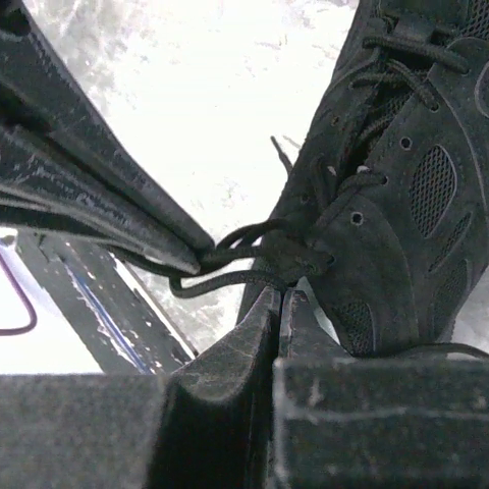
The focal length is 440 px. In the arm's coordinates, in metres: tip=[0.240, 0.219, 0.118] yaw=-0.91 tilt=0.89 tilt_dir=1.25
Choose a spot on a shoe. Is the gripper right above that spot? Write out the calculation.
Shoe: pixel (459, 116)
Going straight down, the gripper lands at: (409, 248)
Gap right in the image ≈ 0.042 m
Gap up in the image ≈ 0.059 m
Image right, in the arm's axes = (cos(yaw), sin(yaw)) = (cos(-0.91), sin(-0.91)) = (0.614, -0.790)
Image up, in the arm's axes = (-sin(yaw), cos(yaw)) = (0.790, 0.614)
Move = gap right · image right + gap up · image up = 0.042 · (0.614, -0.790) + 0.059 · (0.790, 0.614) = (0.072, 0.003) m
Goal = tip + move = (0.240, 0.219) + (0.072, 0.003) = (0.312, 0.222) m
Length of the move = √(0.072² + 0.003²) = 0.072 m
Lined up (within 0.02 m)? 0.072 ≥ 0.02, so no
